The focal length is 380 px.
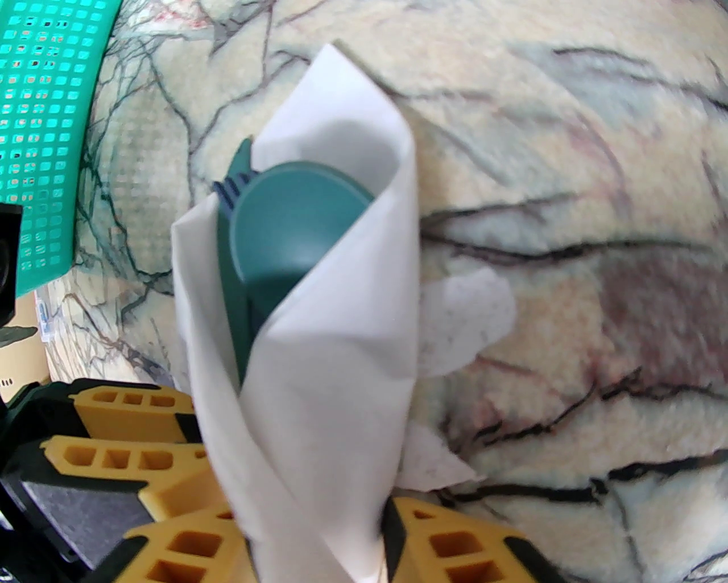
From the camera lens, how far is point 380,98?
0.076 meters

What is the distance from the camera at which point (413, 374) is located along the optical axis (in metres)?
0.080

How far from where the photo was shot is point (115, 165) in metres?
0.182

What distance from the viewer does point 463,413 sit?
0.253 feet

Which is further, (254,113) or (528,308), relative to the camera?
(254,113)

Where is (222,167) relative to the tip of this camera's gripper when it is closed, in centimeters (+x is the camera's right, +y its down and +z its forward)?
(-3.7, -9.1, 2.8)

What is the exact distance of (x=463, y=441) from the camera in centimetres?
7.8

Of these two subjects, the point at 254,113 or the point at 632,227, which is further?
the point at 254,113

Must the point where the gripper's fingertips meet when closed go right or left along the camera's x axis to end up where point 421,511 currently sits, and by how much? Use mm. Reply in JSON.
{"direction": "right", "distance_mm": 19}

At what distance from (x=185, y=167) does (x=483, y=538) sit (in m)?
0.149

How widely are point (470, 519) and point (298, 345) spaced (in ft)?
0.178

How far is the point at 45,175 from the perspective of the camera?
7.95 inches

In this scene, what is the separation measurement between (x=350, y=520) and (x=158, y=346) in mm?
124

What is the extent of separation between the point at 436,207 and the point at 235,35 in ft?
0.318

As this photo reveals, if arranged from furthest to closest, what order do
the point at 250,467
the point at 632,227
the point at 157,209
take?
the point at 157,209, the point at 250,467, the point at 632,227

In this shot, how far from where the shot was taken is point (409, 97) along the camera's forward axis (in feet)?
0.245

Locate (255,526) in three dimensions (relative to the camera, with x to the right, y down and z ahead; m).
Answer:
(-0.016, 0.048, 0.068)

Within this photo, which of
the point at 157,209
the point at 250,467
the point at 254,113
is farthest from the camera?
the point at 157,209

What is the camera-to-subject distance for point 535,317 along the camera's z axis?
0.214 ft

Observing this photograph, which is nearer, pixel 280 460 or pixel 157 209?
pixel 280 460

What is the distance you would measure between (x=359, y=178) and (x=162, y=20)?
0.159 metres

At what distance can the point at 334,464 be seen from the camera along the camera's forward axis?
0.078 m

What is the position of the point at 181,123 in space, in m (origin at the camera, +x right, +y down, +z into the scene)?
(-0.058, -0.068, 0.132)

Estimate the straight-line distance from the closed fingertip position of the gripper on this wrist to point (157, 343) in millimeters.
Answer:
114

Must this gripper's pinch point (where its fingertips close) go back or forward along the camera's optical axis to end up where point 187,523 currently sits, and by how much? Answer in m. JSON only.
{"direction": "back", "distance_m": 0.023}

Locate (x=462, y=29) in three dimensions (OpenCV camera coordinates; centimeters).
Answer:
(2.9, -5.8, 6.3)
